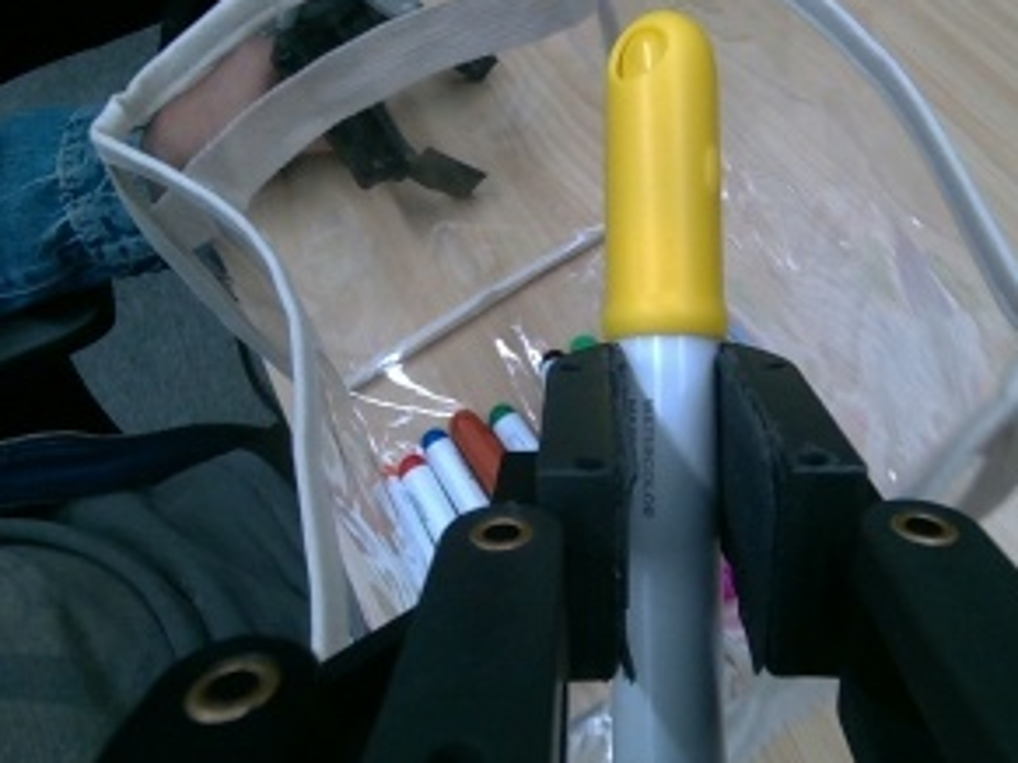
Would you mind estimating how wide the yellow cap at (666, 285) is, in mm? 19 millimetres.
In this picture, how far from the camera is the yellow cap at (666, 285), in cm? 11.6 centimetres.
